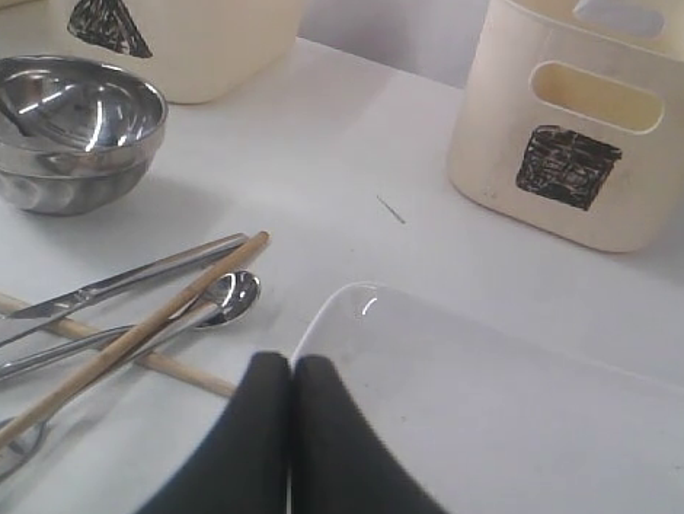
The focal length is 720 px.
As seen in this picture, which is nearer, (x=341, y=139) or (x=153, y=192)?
(x=153, y=192)

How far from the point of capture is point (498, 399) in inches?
14.80

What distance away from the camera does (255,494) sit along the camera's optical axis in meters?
0.08

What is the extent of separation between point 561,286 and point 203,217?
0.23 metres

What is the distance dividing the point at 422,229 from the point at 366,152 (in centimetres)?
10.6

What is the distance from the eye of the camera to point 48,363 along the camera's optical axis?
1.093ft

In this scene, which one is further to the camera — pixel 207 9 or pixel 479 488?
pixel 207 9

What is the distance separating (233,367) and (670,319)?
0.910ft

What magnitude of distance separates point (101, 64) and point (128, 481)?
0.856 feet

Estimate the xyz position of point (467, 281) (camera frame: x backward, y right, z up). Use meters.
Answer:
(-0.454, 0.078, -0.015)

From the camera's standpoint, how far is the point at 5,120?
40.9cm

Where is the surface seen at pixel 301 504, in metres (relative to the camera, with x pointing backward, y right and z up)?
(-0.091, -0.005, -0.030)

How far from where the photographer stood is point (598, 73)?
0.42m

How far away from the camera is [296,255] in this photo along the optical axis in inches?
17.29

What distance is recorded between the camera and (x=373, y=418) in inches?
13.71

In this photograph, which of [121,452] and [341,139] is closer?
[121,452]

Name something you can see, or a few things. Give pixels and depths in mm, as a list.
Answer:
- big white plate (529,433): 362 mm

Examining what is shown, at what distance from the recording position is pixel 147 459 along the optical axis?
306 millimetres
